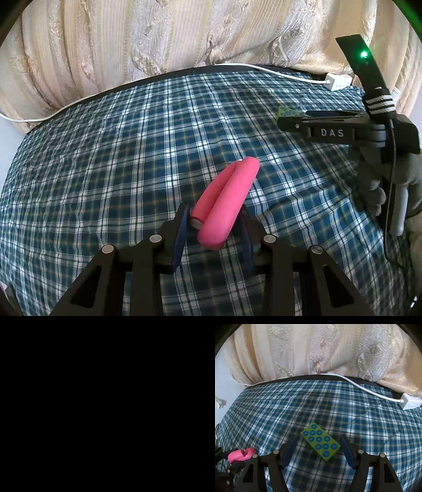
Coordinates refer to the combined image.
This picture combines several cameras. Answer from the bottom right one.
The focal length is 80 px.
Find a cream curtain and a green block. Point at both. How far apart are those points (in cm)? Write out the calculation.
Cream curtain: pixel (318, 350), depth ≈ 19.0 cm
Green block: pixel (320, 441), depth ≈ 11.0 cm
Offset in the image plane ≈ 24.3 cm
Depth offset = 19.0 − 11.0 = 8.0 cm
Distance = √(offset in the image plane² + depth offset²) = √(24.3² + 8.0²) = 25.6 cm
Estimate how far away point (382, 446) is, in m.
0.099
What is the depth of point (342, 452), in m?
0.110
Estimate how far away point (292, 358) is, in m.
0.236
